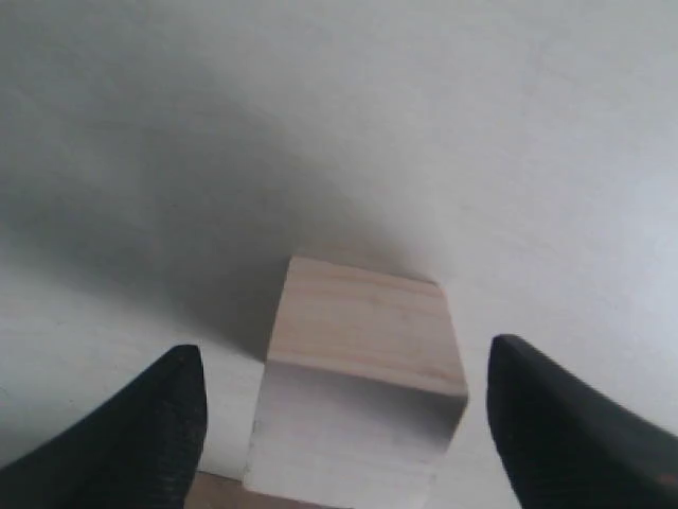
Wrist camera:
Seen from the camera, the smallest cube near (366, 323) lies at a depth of 12 cm.
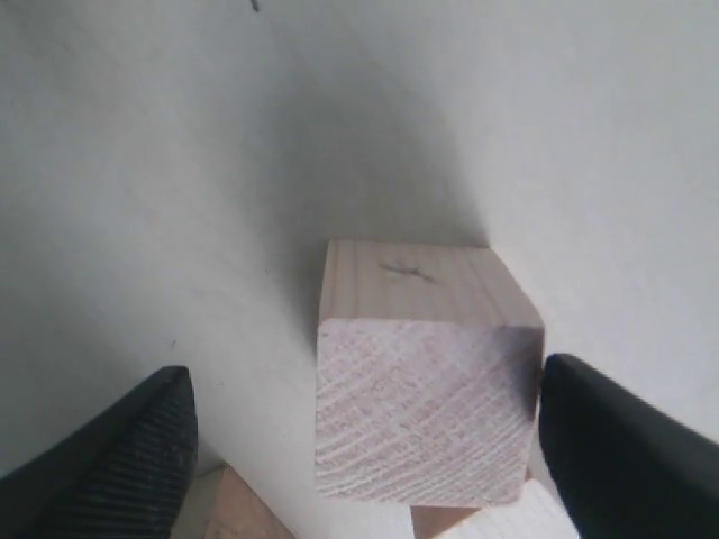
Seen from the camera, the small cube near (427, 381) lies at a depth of 12 cm.
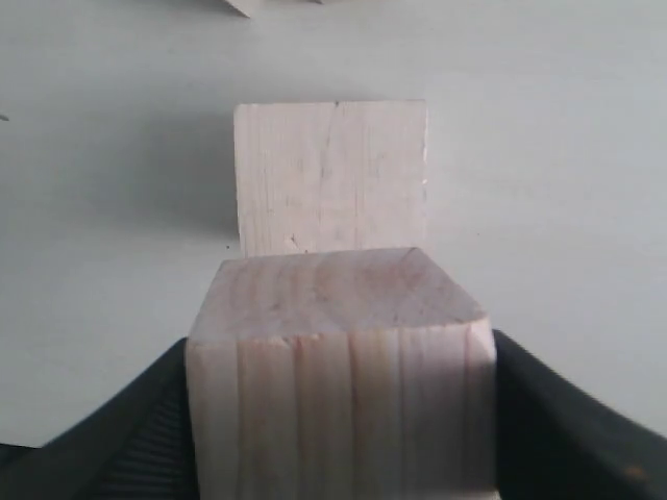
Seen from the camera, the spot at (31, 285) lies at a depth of 32 cm.
